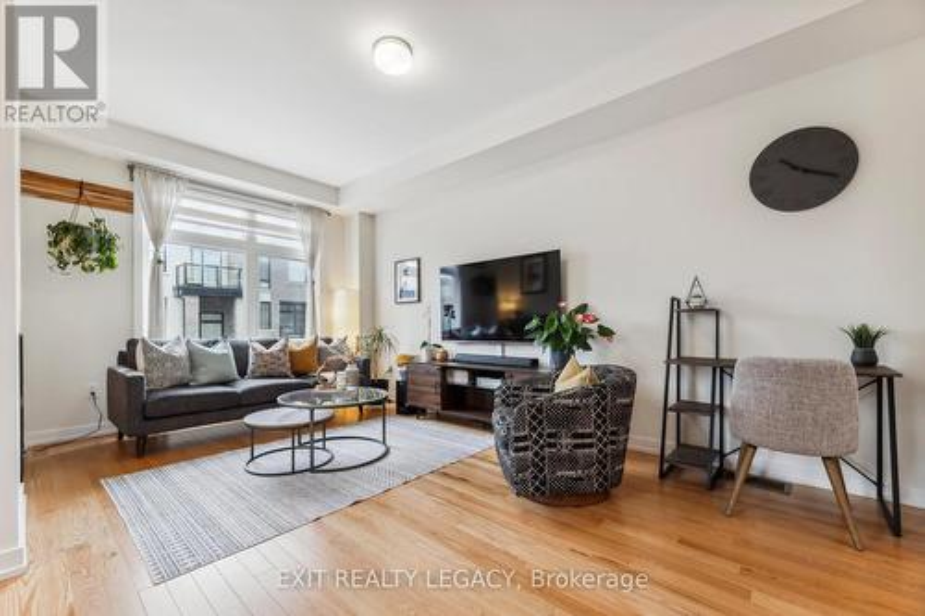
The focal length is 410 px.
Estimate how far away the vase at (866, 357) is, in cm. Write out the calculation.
Edge pixels: (850, 357), (878, 357)
Actual span ~ 15.3 cm
Apparent span = 878 - 850 = 28 px
Depth = focal length * actual span / apparent span = 410 * 15.3 / 28 = 224.0 cm
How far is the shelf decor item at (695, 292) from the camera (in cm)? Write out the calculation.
Edge pixels: (695, 275), (695, 309)
Actual span ~ 24.8 cm
Apparent span = 309 - 275 = 34 px
Depth = focal length * actual span / apparent span = 410 * 24.8 / 34 = 299.1 cm
